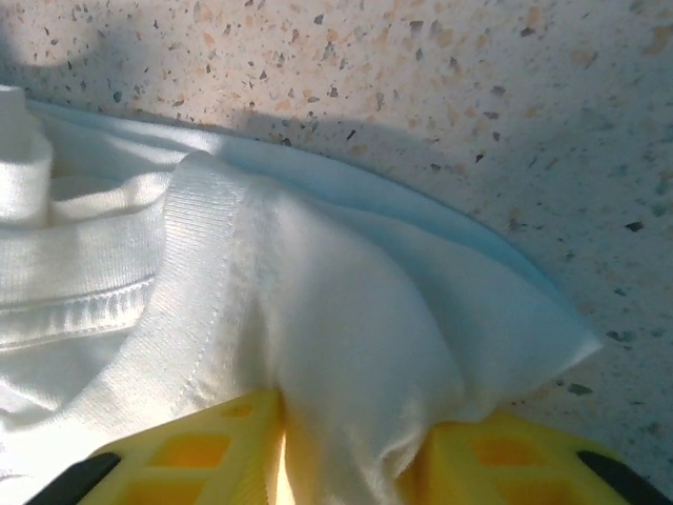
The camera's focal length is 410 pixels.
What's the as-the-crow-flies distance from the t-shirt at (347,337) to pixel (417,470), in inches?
1.1 inches.
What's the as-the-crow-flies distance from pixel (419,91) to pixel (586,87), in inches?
1.2 inches.
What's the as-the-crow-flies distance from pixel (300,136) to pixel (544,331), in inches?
2.6 inches.
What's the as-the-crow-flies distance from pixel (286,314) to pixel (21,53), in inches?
5.1 inches.
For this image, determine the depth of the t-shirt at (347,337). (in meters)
0.083 meters.
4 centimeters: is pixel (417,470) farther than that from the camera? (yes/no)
Yes.
